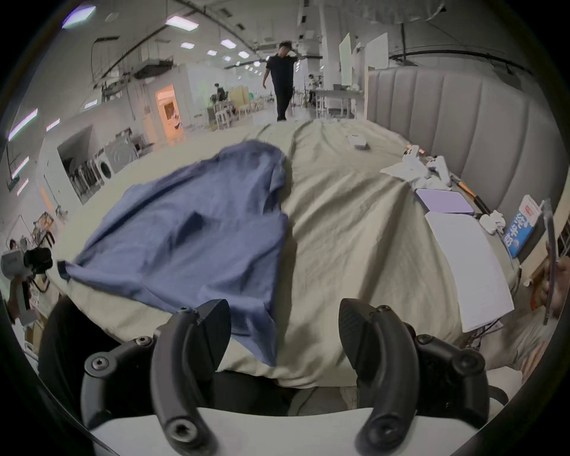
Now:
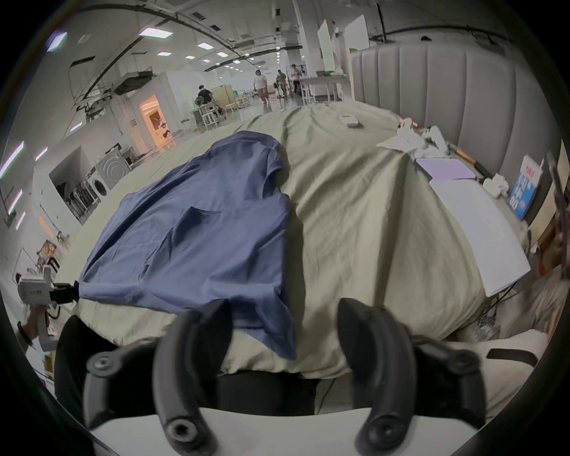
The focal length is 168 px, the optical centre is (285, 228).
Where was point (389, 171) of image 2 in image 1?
[387, 200]
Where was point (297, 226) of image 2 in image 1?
[291, 246]
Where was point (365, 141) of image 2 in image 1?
[369, 165]
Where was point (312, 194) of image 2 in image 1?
[310, 216]
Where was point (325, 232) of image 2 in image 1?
[316, 255]
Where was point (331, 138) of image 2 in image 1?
[337, 158]
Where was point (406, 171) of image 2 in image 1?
[404, 201]
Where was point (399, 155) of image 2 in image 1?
[400, 184]
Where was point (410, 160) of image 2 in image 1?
[410, 190]
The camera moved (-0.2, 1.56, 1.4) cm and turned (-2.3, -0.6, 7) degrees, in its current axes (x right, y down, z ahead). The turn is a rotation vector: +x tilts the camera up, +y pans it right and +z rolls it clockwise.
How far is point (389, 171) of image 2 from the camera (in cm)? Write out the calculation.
Same point in image 1: (387, 200)
Lens distortion: too large to triangulate
Estimated depth ~ 24.4 cm
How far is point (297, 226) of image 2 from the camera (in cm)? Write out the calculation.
Same point in image 1: (291, 246)
Lens distortion: small
With the camera's turn undone = (291, 246) rotated by (2.3, 0.6, -7) degrees = (294, 238)
Parallax in y = 238 - 226 = 12 px
Pixels from centre = 238 - 228 = 10 px
Depth = (focal length * move down - pixels from centre * move ahead) / parallax = (168 * 1.56 - 10 * 1.4) / 12 = (262.08 - 14) / 12 = 248.08 / 12 = 20.7 cm
